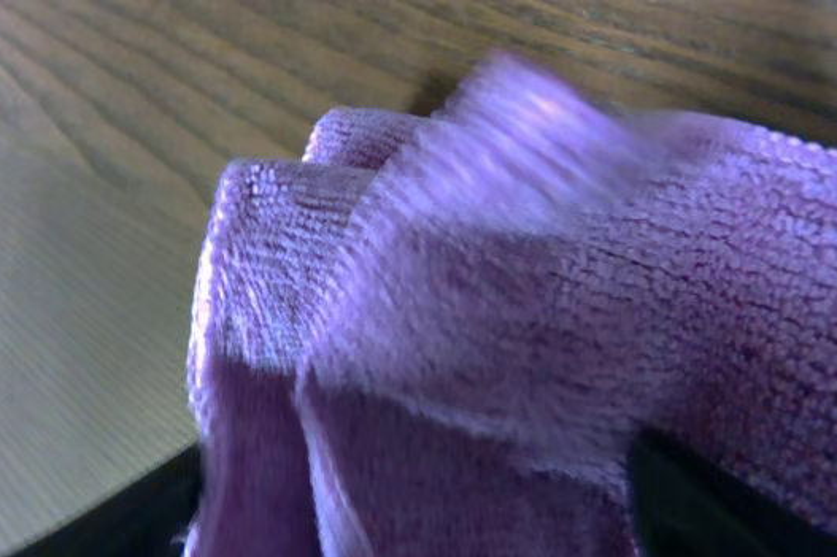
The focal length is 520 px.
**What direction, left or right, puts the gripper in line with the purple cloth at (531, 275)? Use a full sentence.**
Horizontally, the purple cloth is offset from the gripper to the right.

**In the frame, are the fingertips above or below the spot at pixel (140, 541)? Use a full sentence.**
The fingertips appear above the spot at pixel (140, 541) in the frame.

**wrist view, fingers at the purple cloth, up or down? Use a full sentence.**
For pointing at the purple cloth, the required shift in the wrist image is up.

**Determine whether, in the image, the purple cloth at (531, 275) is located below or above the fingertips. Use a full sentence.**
In the image, the purple cloth at (531, 275) is above the fingertips.

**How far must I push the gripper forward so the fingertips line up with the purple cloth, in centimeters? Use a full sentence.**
The remaining forward travel before the fingers are even with the purple cloth is 1.4 cm.

